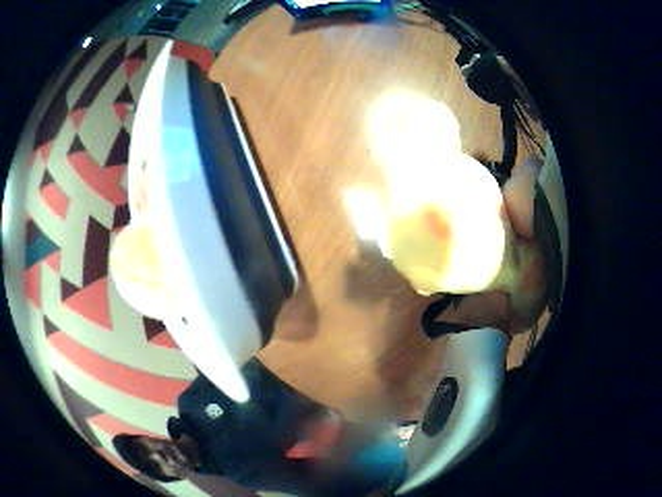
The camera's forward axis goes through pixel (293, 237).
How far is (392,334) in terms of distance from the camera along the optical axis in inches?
5.13

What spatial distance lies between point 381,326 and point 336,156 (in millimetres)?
169

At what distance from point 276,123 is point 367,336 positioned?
0.826 feet

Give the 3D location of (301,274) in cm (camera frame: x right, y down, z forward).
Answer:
(0.8, 4.1, 17.5)

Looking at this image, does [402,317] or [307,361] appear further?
[307,361]

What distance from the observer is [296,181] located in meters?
0.154

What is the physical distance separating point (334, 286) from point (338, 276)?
0.51 inches

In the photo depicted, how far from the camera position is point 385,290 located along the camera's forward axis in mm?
129

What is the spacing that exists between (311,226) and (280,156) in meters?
0.081

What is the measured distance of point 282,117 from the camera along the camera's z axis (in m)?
0.146

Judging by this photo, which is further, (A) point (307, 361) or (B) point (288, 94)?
(A) point (307, 361)

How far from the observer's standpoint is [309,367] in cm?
20.7

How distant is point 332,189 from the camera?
0.452 feet

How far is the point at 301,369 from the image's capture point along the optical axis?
22.0 centimetres

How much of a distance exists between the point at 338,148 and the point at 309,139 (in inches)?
1.21

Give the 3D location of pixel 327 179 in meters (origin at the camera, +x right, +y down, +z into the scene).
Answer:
(0.031, -0.053, 0.138)

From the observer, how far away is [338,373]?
0.178 m

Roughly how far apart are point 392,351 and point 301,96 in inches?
11.25

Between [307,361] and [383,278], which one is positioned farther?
[307,361]

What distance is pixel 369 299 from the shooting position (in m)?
0.139

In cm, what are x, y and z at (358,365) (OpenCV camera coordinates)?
(8.1, 16.1, 15.8)
